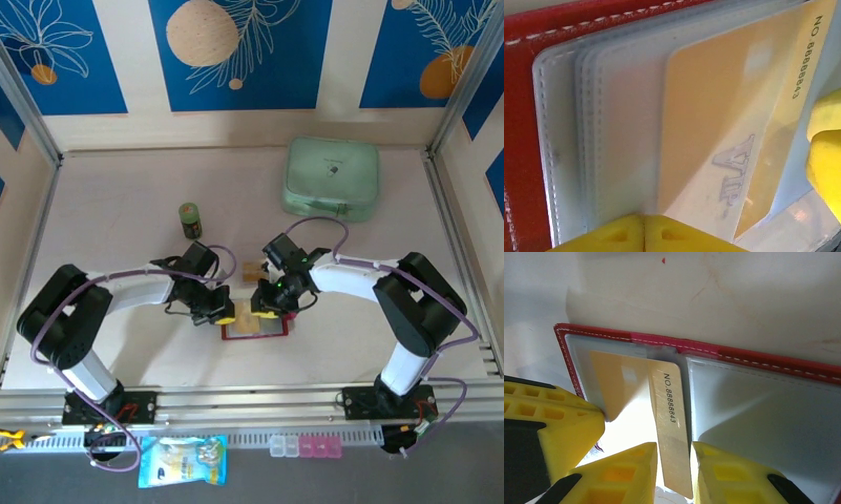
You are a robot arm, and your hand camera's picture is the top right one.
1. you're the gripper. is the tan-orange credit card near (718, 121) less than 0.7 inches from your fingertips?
Nope.
